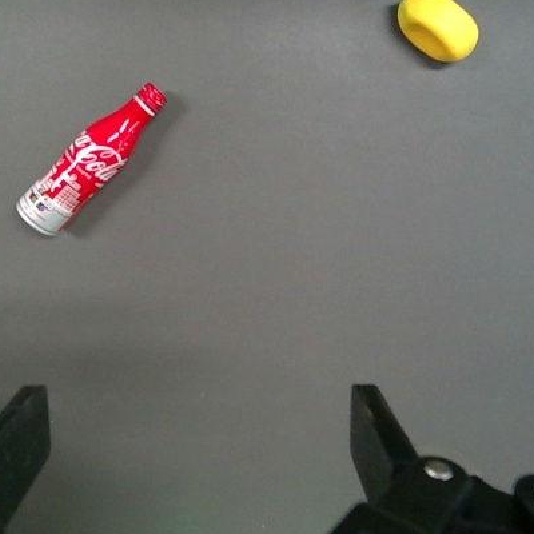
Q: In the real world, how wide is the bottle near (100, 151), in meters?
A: Best guess: 0.05 meters.
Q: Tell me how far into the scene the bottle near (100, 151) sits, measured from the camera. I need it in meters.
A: Its depth is about 0.50 meters.
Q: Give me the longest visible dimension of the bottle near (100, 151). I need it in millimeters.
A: around 187 millimeters
